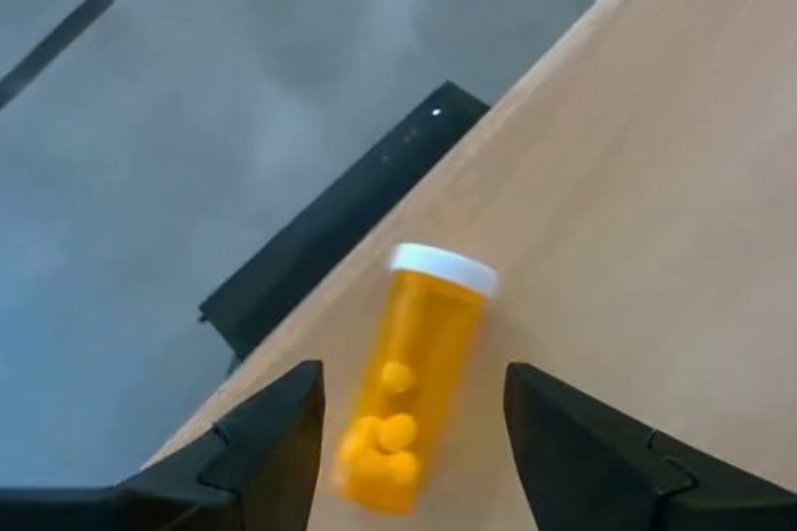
> How far is the orange medicine bottle from the end of the gripper fingers?
1.0 in
